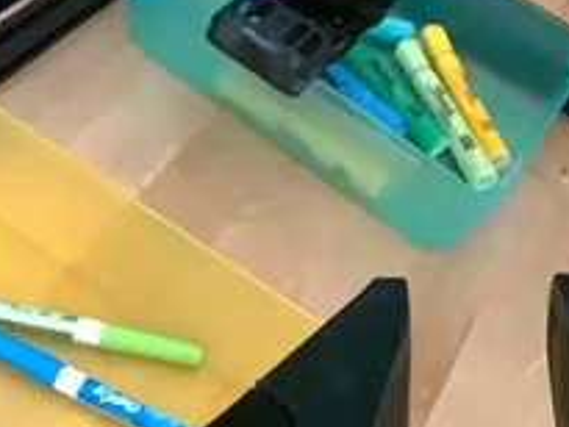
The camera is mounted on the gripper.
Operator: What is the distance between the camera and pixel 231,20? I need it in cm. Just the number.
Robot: 44.9
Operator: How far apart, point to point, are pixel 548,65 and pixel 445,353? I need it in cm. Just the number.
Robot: 22.9
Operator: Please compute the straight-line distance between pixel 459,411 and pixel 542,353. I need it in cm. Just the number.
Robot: 7.0
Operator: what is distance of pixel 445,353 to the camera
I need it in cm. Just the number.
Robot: 48.3
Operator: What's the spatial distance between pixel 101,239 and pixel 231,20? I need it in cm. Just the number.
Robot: 12.4
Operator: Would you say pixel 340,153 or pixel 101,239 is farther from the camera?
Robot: pixel 340,153
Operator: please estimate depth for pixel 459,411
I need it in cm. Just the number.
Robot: 46.4
